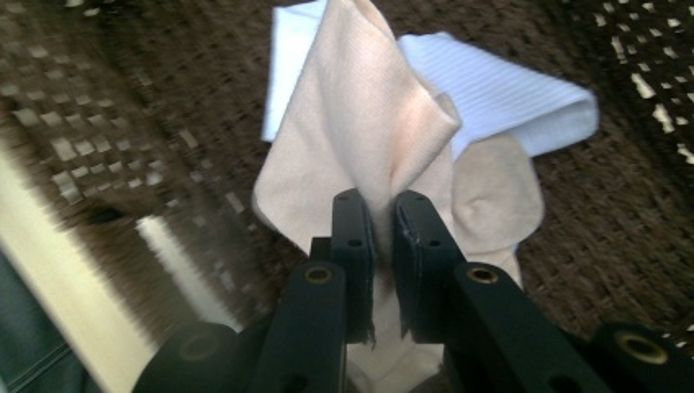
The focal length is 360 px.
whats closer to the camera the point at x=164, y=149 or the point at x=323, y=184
The point at x=323, y=184 is closer.
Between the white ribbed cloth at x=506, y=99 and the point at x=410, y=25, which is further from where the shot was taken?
The farther one is the point at x=410, y=25.
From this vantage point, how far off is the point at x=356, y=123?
It's 4.4 in away.
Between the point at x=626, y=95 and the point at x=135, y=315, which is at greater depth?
I'd go with the point at x=626, y=95.
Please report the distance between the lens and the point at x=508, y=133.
About 7.9 in.
